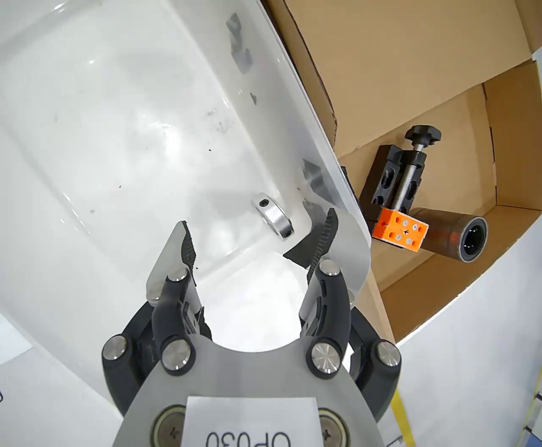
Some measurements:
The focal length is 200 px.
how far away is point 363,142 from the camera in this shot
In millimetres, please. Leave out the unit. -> 153
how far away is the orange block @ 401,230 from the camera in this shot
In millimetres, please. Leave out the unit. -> 198
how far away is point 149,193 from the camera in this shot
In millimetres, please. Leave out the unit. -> 184
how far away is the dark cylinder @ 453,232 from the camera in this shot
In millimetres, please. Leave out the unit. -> 200
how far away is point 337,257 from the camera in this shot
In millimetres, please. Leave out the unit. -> 92
